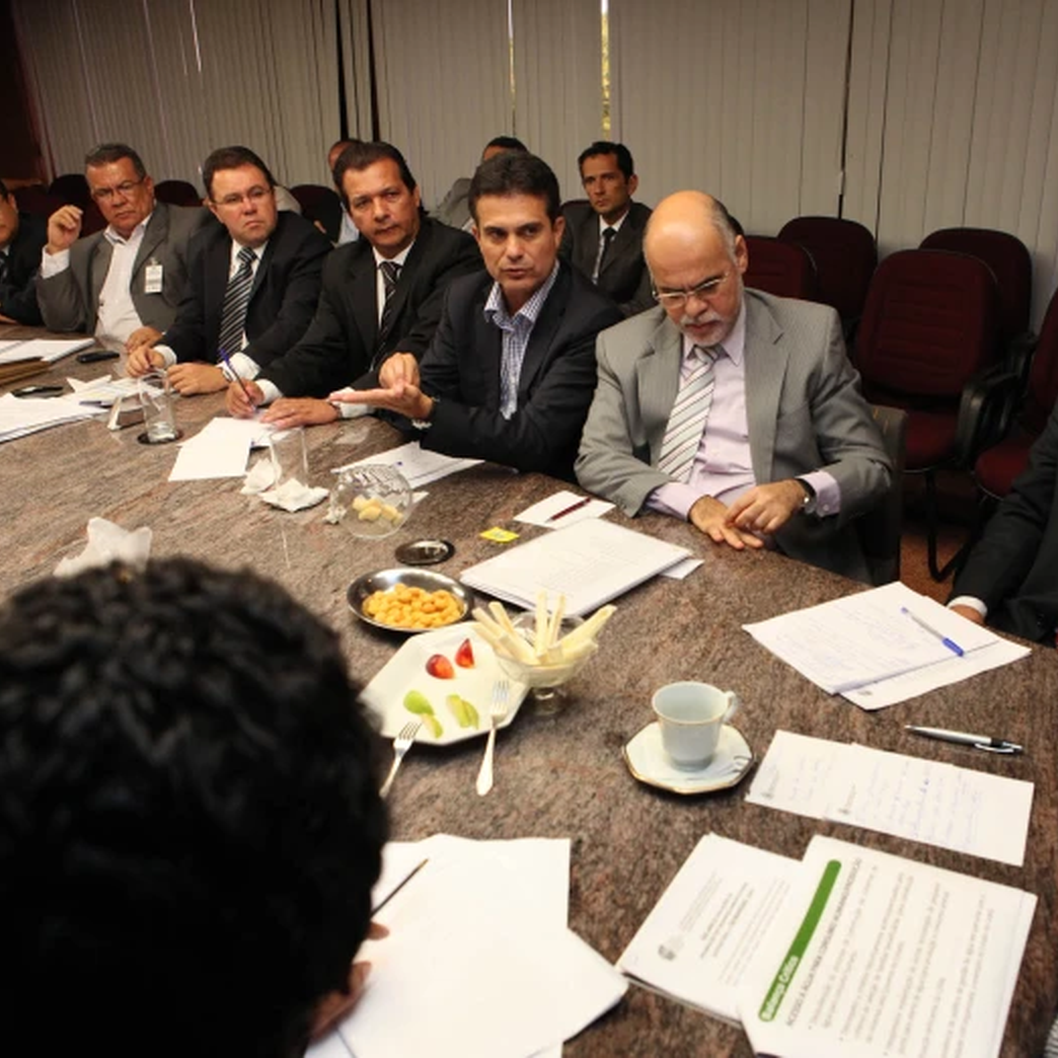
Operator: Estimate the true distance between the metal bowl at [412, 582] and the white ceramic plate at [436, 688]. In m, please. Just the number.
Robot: 0.253
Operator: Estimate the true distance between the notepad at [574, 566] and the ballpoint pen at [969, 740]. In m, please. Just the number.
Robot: 0.554
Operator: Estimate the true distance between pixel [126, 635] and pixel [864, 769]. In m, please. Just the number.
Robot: 0.731
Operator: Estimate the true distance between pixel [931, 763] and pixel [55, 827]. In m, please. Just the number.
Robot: 0.801
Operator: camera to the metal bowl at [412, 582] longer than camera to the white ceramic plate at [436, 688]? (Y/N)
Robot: Y.
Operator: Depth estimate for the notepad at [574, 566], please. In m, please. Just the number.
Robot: 1.478
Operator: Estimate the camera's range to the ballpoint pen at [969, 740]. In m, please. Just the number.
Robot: 1.141
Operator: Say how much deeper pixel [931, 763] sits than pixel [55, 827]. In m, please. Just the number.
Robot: 0.574
